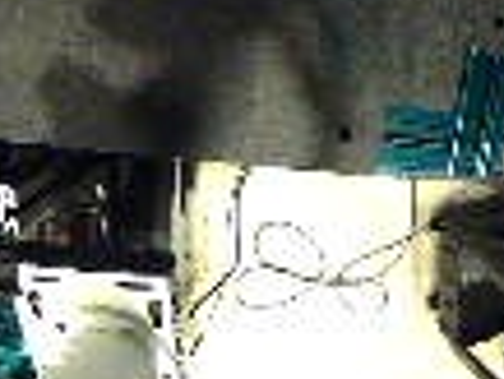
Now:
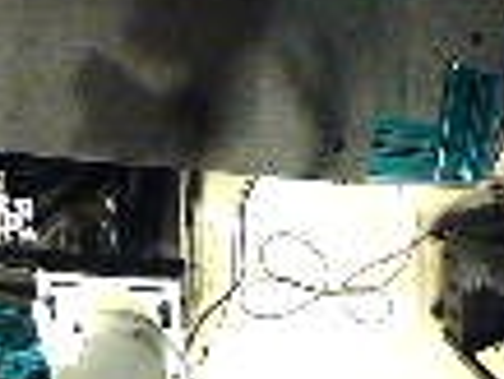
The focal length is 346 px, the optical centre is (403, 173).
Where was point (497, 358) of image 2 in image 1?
[491, 351]
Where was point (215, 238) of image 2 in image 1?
[208, 226]
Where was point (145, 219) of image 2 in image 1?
[136, 207]
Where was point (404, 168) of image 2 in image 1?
[415, 159]
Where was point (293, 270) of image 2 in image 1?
[289, 260]
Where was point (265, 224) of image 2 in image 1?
[261, 212]
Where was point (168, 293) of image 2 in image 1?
[158, 291]
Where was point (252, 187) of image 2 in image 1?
[247, 173]
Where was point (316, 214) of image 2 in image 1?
[313, 203]
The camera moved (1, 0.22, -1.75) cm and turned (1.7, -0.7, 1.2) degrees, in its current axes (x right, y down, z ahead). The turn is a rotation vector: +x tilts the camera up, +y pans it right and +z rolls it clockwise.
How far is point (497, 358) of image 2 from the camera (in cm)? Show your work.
In image 1: (491, 351)
Lens distortion: too large to triangulate
Estimated depth ≈ 161.2 cm
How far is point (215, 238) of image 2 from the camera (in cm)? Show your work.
In image 1: (208, 226)
Lens distortion: too large to triangulate
Estimated depth ≈ 97.7 cm
